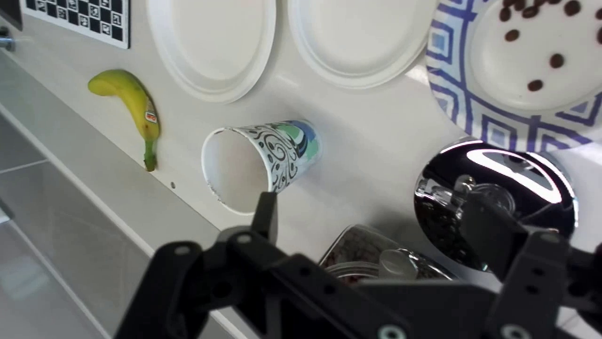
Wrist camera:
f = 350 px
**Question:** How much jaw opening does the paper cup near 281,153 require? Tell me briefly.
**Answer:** Approximately 7.2 cm.

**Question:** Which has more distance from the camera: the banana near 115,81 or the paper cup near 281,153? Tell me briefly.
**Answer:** Probably the banana.

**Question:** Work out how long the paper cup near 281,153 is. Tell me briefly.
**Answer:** I'd put the paper cup near 281,153 at 12.0 cm.

